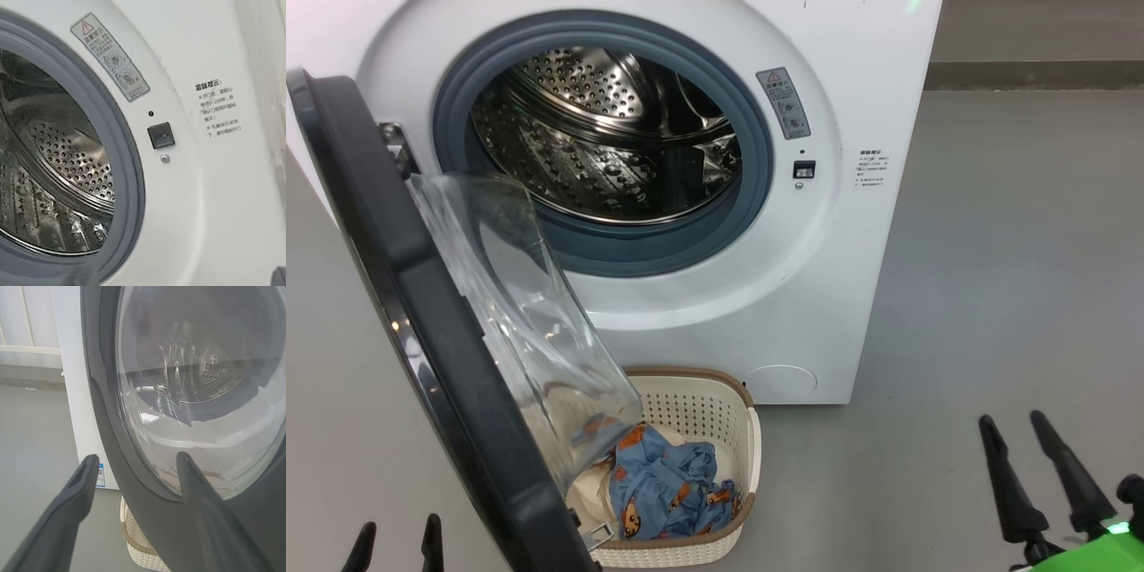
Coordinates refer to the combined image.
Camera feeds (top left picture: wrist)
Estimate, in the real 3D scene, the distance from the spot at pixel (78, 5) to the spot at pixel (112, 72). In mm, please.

Around 59 mm.

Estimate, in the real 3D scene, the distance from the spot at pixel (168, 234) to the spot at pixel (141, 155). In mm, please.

Around 88 mm.

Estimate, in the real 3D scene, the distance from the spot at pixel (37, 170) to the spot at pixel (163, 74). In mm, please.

Around 384 mm.

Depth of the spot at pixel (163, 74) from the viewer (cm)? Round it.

Roughly 38 cm from the viewpoint.

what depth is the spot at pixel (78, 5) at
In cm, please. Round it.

38 cm from the camera.

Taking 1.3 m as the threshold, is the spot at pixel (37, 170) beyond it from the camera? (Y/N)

N

